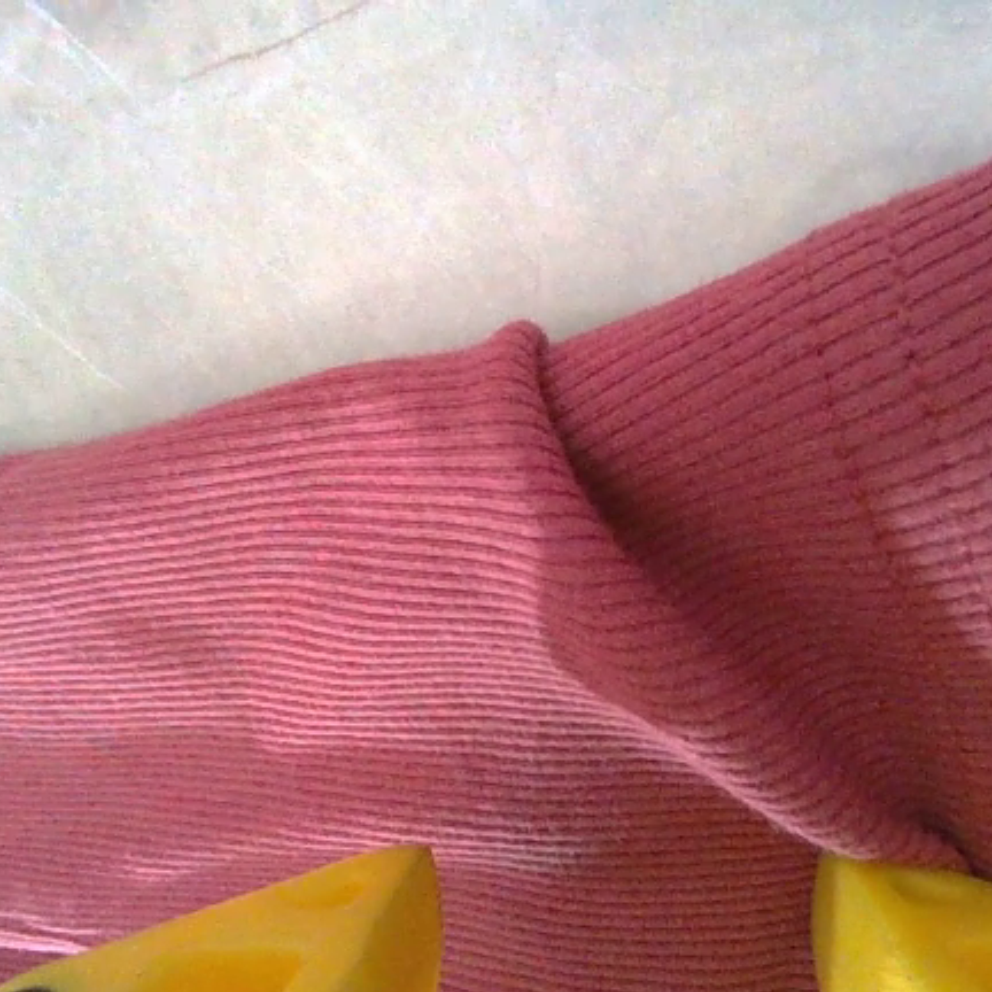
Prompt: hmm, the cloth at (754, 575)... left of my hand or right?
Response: Right, as far as I can tell.

